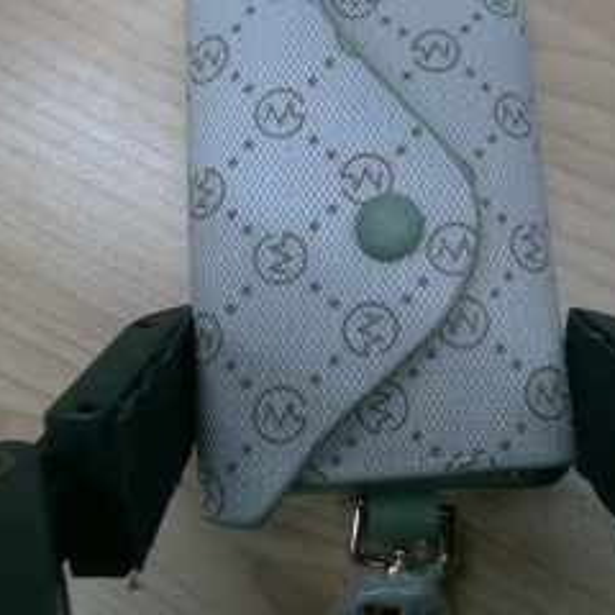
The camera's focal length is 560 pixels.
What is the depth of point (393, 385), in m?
0.087
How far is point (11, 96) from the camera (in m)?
0.117
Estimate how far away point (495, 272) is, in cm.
8.9
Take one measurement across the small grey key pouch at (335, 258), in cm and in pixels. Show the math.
Actual size: about 5.6 cm
Opposite edges: (194, 263), (547, 251)
Apparent size = sqrt((547 - 194)^2 + (263 - 251)^2) = 353 px
